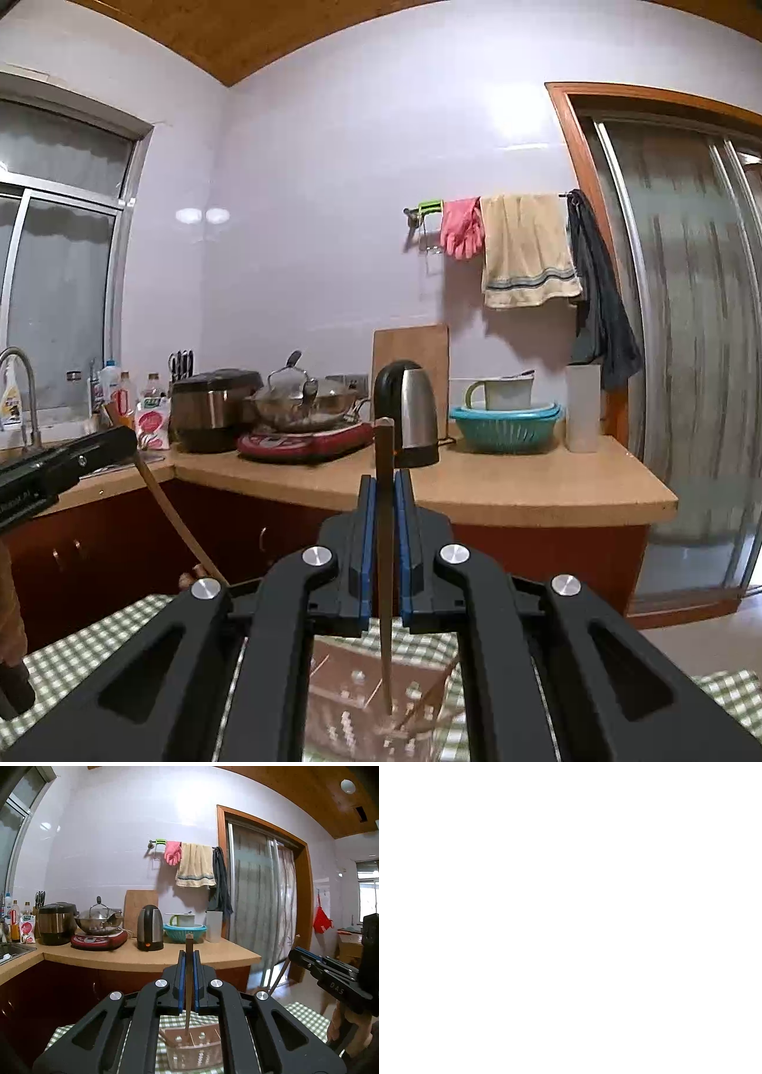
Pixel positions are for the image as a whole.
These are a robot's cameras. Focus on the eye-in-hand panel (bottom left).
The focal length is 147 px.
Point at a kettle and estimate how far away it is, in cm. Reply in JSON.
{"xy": [150, 930], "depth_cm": 69.7}
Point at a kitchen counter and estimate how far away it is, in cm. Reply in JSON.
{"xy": [142, 956], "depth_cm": 63.1}
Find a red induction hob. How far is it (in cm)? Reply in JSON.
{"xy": [99, 940], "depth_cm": 63.2}
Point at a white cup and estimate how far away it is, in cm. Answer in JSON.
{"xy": [214, 925], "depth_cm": 96.3}
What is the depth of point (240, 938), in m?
1.58
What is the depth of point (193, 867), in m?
1.05
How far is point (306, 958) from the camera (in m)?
0.14
